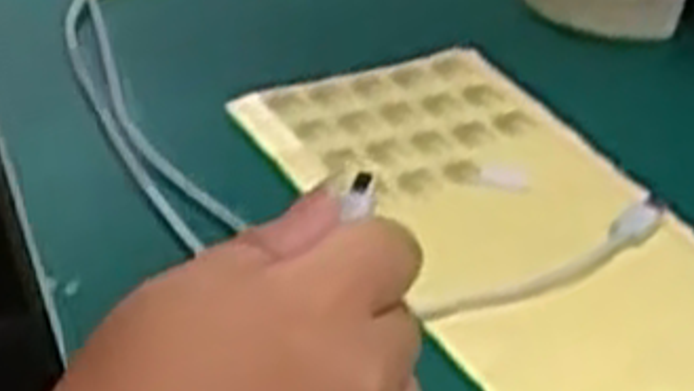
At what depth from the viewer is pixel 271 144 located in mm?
577

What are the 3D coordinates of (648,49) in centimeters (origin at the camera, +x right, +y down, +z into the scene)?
(11.8, -5.7, 67.2)

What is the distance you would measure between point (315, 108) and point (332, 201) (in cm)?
18.1

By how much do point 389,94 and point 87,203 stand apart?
121 millimetres

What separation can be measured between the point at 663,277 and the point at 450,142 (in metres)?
0.09

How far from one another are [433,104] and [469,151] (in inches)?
1.33

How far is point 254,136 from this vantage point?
1.901ft

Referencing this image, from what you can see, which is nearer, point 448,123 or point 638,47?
point 448,123

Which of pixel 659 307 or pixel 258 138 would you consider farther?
pixel 258 138

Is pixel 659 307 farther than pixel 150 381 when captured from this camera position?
Yes

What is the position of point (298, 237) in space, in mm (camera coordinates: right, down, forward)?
(-12, 10, 414)

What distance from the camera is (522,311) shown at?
51.0 centimetres

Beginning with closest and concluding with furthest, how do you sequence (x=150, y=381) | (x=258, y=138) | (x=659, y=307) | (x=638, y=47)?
(x=150, y=381) < (x=659, y=307) < (x=258, y=138) < (x=638, y=47)

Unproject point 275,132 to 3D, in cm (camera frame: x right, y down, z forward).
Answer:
(-2.5, -2.2, 58.1)

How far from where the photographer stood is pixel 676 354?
0.49 meters

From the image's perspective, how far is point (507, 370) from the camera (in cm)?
47.9

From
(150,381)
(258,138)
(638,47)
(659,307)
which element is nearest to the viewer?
(150,381)

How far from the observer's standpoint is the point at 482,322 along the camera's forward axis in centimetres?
50.1

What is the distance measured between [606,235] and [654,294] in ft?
0.09

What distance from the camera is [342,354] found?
15.09 inches

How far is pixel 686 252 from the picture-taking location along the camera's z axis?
0.54 meters

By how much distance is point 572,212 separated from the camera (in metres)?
0.55

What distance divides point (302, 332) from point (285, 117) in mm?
223
